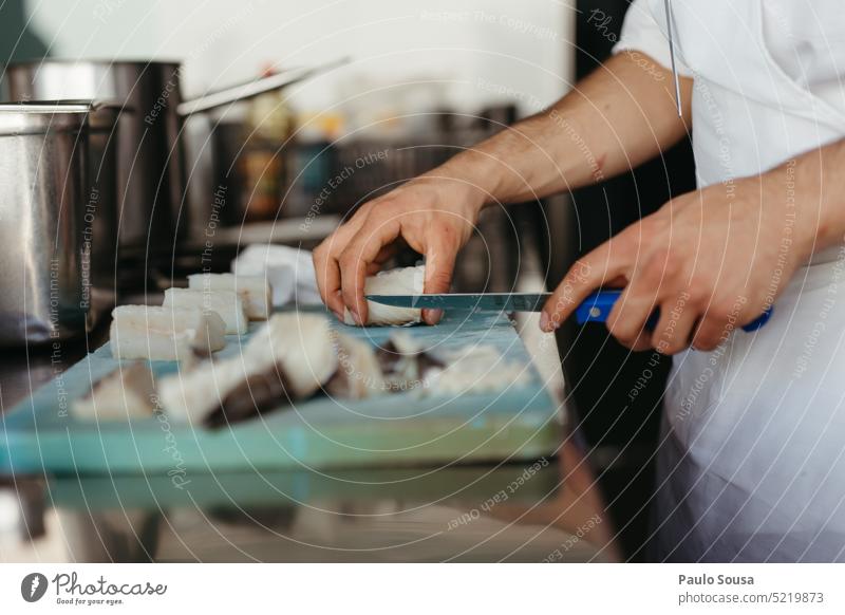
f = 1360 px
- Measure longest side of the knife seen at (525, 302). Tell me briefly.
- Roughly 27.2 cm.
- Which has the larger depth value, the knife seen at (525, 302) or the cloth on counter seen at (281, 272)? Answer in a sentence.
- The cloth on counter lies farther out.
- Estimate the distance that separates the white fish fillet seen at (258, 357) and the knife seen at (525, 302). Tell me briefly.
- approx 18.3 cm
